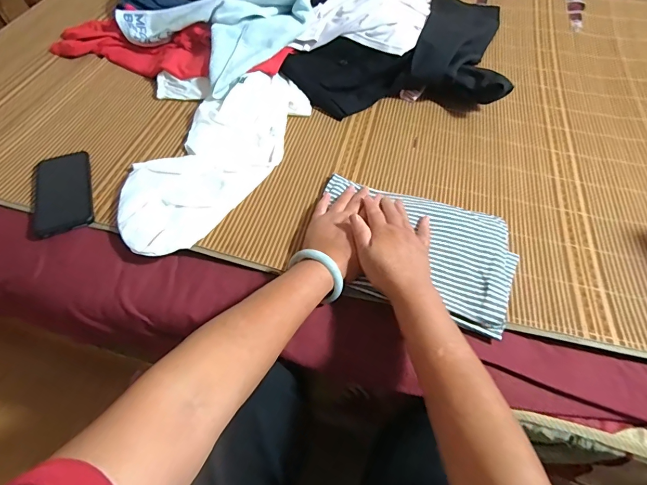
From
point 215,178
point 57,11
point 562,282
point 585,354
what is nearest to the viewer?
point 585,354

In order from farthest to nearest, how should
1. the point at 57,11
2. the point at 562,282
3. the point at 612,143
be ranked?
1. the point at 57,11
2. the point at 612,143
3. the point at 562,282

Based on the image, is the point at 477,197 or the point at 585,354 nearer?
the point at 585,354

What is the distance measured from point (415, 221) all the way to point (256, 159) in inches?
10.82

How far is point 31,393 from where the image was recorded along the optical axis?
876 mm

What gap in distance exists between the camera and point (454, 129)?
0.712m

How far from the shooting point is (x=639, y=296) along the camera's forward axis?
545mm

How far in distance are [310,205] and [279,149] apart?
0.132m

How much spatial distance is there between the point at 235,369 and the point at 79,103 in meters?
0.641

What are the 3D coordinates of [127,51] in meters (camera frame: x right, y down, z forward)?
(-0.410, -0.400, 0.768)

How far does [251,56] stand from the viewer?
0.700 m

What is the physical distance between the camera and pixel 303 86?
0.729 m

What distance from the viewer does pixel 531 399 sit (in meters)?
0.477

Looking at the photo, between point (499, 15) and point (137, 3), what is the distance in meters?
0.858

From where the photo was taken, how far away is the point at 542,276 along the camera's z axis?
0.550 meters

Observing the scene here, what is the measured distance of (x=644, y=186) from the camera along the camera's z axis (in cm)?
65.7

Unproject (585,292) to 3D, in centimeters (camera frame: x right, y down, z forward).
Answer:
(34.5, 6.3, 53.9)

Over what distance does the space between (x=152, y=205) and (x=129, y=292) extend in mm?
127

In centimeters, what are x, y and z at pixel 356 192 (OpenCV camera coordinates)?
(4.9, -8.1, 60.5)

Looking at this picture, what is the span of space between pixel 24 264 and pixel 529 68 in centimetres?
100.0

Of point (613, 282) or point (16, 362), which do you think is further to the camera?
point (16, 362)

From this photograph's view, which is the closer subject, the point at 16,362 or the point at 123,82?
the point at 123,82

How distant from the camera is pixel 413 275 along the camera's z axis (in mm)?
461
